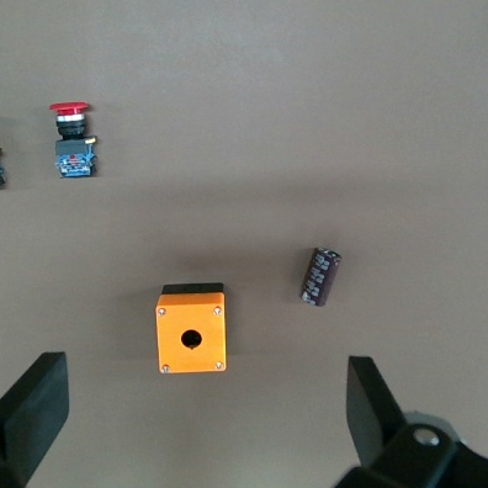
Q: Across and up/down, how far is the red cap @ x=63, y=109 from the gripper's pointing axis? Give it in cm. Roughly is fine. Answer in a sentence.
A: The sideways and vertical offset from the gripper's axis to the red cap @ x=63, y=109 is 17 cm left and 11 cm up.
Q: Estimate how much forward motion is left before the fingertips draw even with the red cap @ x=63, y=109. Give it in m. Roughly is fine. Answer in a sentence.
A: Along where the gripper points, the separation between its tips and the red cap @ x=63, y=109 is 0.34 m.
